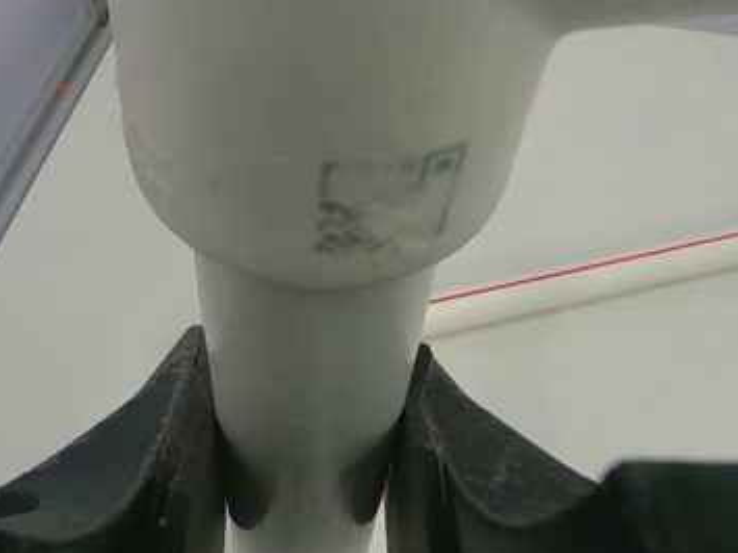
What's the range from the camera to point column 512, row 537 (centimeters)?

5.1

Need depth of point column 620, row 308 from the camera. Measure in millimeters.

493

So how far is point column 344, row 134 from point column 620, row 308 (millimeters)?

455

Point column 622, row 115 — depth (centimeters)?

59.9

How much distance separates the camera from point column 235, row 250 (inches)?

3.0

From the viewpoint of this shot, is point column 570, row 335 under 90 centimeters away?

yes

